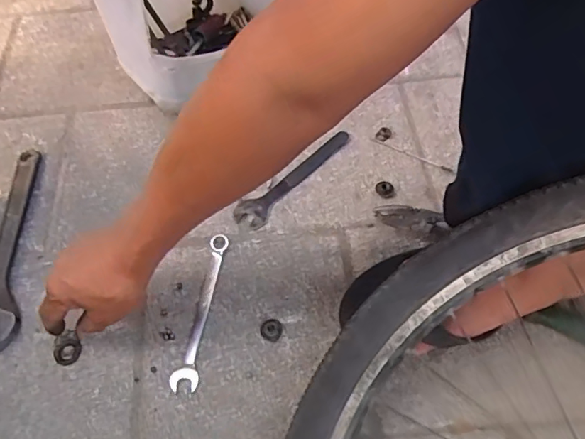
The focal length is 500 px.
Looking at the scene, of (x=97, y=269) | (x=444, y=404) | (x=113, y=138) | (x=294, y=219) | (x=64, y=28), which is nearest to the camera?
(x=97, y=269)

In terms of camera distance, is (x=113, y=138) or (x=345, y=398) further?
(x=113, y=138)

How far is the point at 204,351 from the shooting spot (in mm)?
552

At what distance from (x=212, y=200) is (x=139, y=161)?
1.158ft

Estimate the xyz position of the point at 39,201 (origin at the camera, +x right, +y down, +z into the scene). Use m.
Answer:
(-0.339, -0.024, 0.675)

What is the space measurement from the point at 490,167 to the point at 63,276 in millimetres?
401

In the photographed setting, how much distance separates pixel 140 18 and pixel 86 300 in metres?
0.351

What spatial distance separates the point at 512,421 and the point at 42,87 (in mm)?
801

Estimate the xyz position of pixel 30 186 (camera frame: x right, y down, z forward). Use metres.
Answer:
(-0.357, -0.045, 0.687)

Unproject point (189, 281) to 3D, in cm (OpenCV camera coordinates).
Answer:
(-12.1, 7.3, 59.3)

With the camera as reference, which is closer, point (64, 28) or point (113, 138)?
point (113, 138)

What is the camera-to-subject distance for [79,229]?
25.53 inches

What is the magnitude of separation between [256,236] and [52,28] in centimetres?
57.6

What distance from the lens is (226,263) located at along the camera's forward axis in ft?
1.977

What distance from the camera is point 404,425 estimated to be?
0.506 meters

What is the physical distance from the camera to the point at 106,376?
1.798ft

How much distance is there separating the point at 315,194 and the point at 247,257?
0.399 ft

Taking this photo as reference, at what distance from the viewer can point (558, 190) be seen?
418mm

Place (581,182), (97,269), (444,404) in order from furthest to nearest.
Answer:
(444,404)
(97,269)
(581,182)

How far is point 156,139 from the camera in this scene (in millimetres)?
712

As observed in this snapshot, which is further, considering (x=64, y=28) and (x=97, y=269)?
(x=64, y=28)

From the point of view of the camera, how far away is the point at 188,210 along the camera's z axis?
1.277 feet

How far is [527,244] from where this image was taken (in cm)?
42.2
